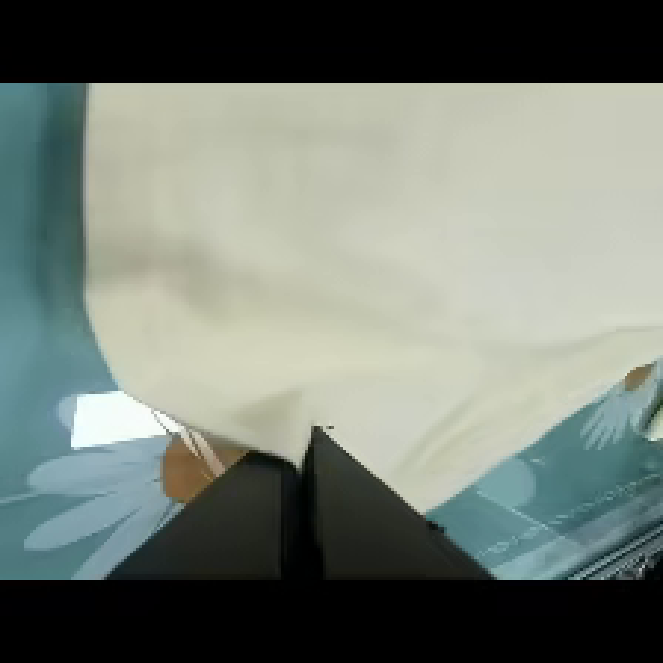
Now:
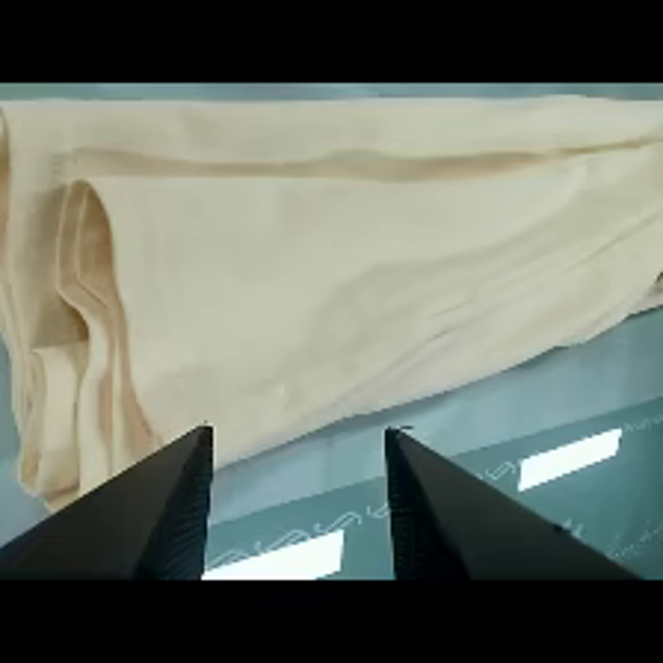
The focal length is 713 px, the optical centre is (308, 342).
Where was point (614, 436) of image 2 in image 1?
out of view
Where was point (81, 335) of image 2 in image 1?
out of view
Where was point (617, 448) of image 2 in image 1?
out of view
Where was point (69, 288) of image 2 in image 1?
out of view
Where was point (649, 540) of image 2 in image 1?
out of view
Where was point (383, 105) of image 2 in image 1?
out of view
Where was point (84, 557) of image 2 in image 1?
on the gripper
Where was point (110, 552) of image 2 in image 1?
on the gripper
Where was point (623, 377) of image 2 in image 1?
out of view
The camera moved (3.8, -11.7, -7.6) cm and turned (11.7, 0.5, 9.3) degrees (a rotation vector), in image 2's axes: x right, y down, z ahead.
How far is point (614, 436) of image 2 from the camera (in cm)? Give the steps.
Match in image 1: out of view, so can't triangulate
Depth ≈ 52.1 cm
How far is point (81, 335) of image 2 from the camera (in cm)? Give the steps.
Match in image 1: out of view, so can't triangulate
Depth ≈ 20.6 cm
